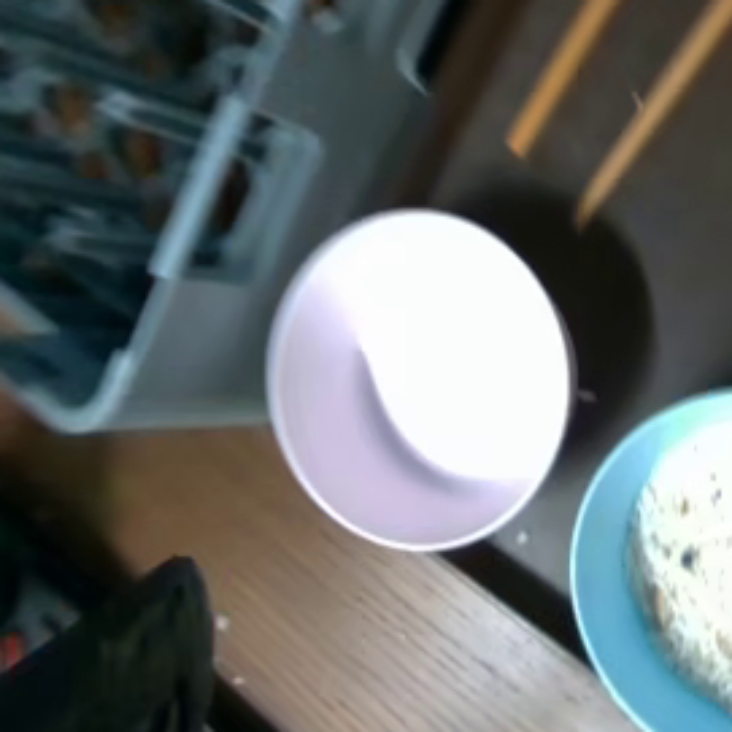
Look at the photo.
the white bowl @ (x=422, y=371) z-depth: 35.3 cm.
width across the white bowl @ (x=422, y=371): 11.9 cm.
